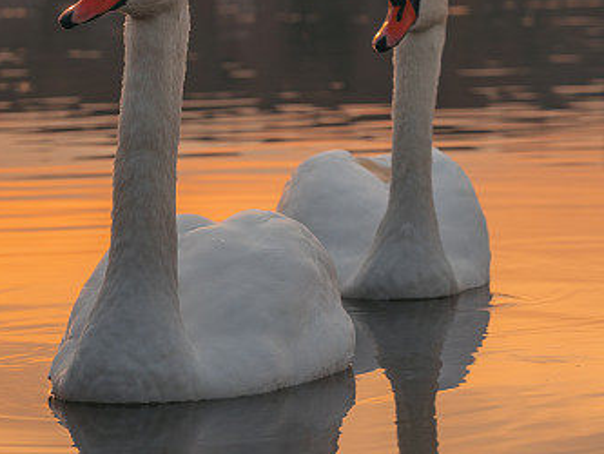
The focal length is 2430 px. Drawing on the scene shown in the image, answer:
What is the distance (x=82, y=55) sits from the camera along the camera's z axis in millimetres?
29853

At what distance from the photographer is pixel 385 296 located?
12504 mm

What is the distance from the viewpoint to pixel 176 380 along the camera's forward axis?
32.3ft

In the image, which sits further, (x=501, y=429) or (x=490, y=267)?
(x=490, y=267)

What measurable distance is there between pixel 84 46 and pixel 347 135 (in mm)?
12178

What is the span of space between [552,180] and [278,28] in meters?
18.5

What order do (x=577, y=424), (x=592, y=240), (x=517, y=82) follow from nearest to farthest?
1. (x=577, y=424)
2. (x=592, y=240)
3. (x=517, y=82)

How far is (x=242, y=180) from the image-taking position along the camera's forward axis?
16730mm

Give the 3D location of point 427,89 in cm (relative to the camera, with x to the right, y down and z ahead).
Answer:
(66, -72, 1270)

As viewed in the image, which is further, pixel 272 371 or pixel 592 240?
pixel 592 240

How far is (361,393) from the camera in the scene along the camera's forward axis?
1054cm

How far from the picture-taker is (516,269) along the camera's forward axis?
1319 cm

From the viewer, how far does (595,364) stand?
10728 mm

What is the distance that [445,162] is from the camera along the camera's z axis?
13.4m

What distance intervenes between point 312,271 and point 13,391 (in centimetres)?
139

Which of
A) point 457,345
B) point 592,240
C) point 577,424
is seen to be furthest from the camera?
point 592,240

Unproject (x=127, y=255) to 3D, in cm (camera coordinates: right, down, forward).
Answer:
(-70, 11, 972)

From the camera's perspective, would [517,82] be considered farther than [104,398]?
Yes

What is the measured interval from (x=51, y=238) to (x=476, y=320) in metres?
3.27

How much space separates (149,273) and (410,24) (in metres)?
3.17

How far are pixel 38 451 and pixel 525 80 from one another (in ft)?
52.1

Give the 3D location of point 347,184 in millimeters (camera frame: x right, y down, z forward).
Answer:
(249, -234, 13306)

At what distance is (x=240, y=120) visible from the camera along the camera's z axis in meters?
21.1
